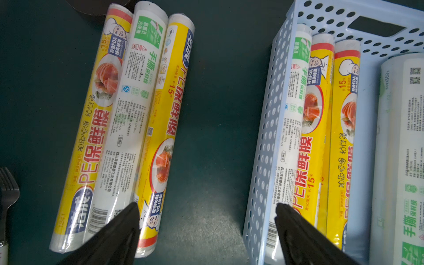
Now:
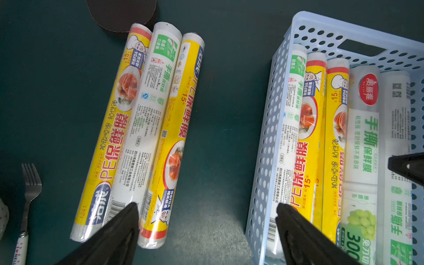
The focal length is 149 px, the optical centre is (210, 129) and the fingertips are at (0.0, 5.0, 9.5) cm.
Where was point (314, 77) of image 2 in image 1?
[319, 63]
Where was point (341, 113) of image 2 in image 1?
[350, 103]
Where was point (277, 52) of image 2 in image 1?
[278, 35]
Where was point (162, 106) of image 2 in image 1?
[146, 99]
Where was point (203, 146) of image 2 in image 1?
[196, 143]
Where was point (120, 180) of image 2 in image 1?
[100, 185]
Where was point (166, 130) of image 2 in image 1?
[152, 127]
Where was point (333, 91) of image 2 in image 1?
[341, 78]
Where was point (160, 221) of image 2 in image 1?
[148, 228]
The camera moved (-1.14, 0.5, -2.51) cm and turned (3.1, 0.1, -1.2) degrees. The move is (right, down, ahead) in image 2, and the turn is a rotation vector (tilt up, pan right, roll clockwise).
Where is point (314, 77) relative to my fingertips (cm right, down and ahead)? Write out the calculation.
In image 1: (319, 63)
Lens distortion: small
Without the rotation = (319, 63) rotated by (-3.1, -0.1, 1.2) degrees = (317, 75)
Shift in x = 317 - 314 = 3 px, too small to triangulate
Estimated depth ≈ 23.7 cm
Right of the camera ≈ 16.6 cm
Down from the camera ≈ -7.7 cm
Offset = (right, down, depth) - fingertips = (16.6, -7.7, 23.7) - (0.0, 5.0, 9.5) = (16.6, -12.7, 14.2) cm
Would closing now pinch that exact spot? no
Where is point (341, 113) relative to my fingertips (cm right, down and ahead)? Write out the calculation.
In image 1: (350, 103)
Lens distortion: small
Without the rotation = (350, 103) rotated by (-3.1, -0.1, 1.2) degrees = (349, 114)
Shift in x = 349 - 341 = 8 px, too small to triangulate
Estimated depth ≈ 22.9 cm
Right of the camera ≈ 20.4 cm
Down from the camera ≈ -2.3 cm
Offset = (right, down, depth) - fingertips = (20.4, -2.3, 22.9) - (0.0, 5.0, 9.5) = (20.4, -7.3, 13.4) cm
Would closing now pinch that exact spot? no
